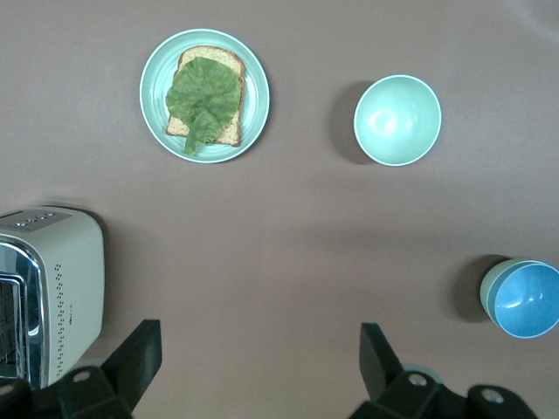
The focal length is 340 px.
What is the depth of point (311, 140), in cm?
56.7
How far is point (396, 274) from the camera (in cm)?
62.1
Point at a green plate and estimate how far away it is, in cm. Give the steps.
Pixel: (160, 69)
Edge pixels: (204, 29), (204, 162)
Apparent size = 162 - 29 = 133 px
Real size ≈ 20.1 cm
Depth = focal length * real size / apparent size = 340 * 20.1 / 133 = 51.4 cm
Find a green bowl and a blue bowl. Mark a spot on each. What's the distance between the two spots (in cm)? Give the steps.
Green bowl: at (396, 121), depth ≈ 55.9 cm
Blue bowl: at (519, 294), depth ≈ 61.8 cm
Offset across the image ≈ 38.9 cm
Depth offset = 61.8 - 55.9 = 5.9 cm
Distance = sqrt(offset across the image^2 + depth offset^2) = sqrt(38.9^2 + 5.9^2) = 39.3 cm
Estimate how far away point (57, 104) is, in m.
0.537
